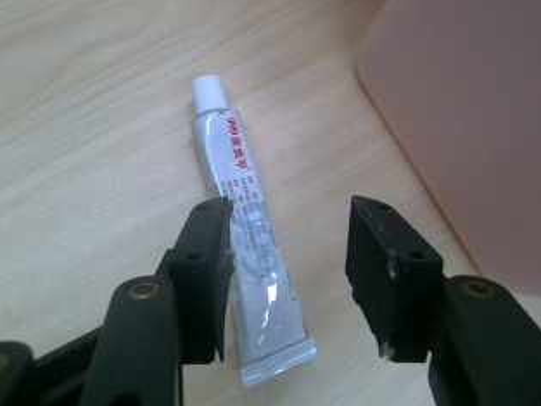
Prompt: Estimate the distance between the camera and the surface at x=161, y=294. Reply in plain English.
Response: It's roughly 2.7 inches from the lens.

Prompt: How far does the surface at x=104, y=61 lie from the point of view of this shot? Reply in plain English.
Response: Looks like 6.7 inches.

Prompt: Guess how far the surface at x=256, y=368 is from the lens. Reply in plain English.
Response: Close to 6.0 inches.

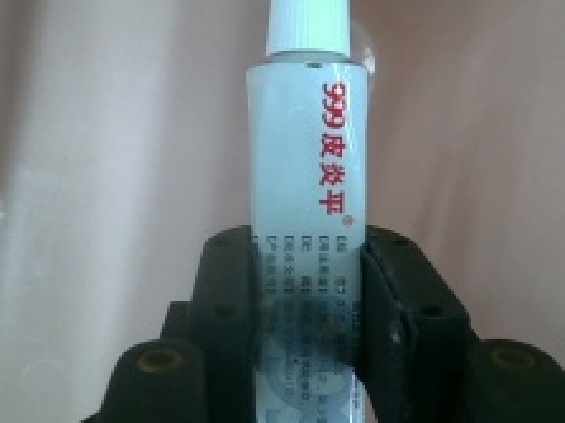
Prompt: Estimate the distance between the camera and the surface at x=419, y=366. Reply in plain English.
Response: It's roughly 3.0 inches from the lens.

Prompt: How far does the surface at x=348, y=229 lie from the point of view of this shot? Reply in plain English.
Response: Looks like 3.8 inches.

Prompt: Guess how far the surface at x=168, y=191 is from the lens. Reply in plain English.
Response: Close to 7.9 inches.

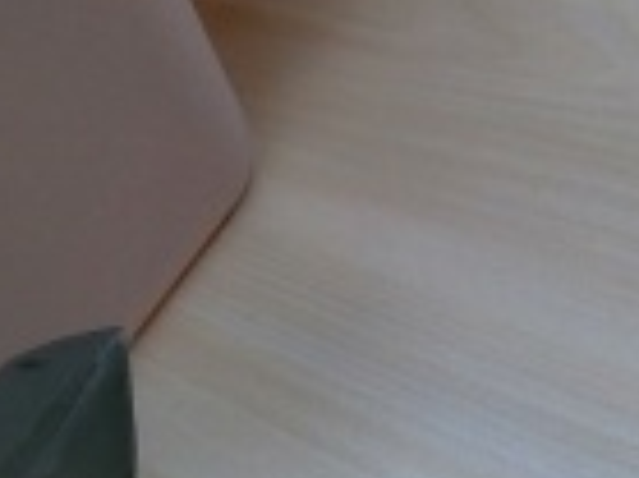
Prompt: Estimate the distance between the camera and the surface at x=383, y=296. Reply in plain English.
Response: It's roughly 8.6 inches from the lens.

Prompt: How far does the surface at x=613, y=255 lie from the point of view of this shot? Reply in plain English.
Response: Looks like 8.1 inches.

Prompt: Guess how far the surface at x=503, y=108 is from the lens. Reply in plain English.
Response: Close to 9.5 inches.

